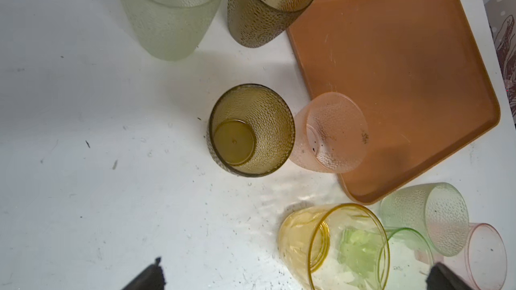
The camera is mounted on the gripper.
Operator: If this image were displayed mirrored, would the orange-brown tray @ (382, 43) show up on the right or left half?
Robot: left
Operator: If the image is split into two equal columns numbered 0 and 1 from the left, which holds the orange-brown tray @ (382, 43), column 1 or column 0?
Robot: column 1
